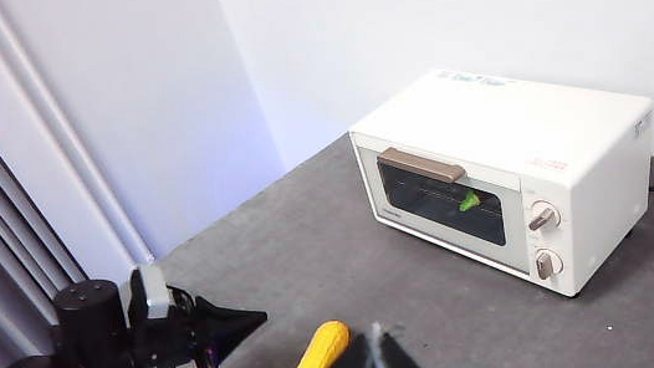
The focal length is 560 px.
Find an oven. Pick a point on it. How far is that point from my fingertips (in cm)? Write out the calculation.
Where the fingertips would meet: at (374, 346), depth ≈ 13.4 cm
Oven: at (515, 129), depth ≈ 71.2 cm
Forward = object depth - fingertip depth = 71.2 - 13.4 = 57.8 cm
Right of the fingertips ≈ 17.7 cm
Down from the fingertips ≈ -16.4 cm
Total distance = sqrt(forward^2 + right^2 + down^2) = sqrt(57.8^2 + 17.7^2 + (-16.4)^2) = 62.6 cm
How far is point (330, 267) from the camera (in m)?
0.904
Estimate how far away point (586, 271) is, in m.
0.714
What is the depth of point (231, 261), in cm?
97.4
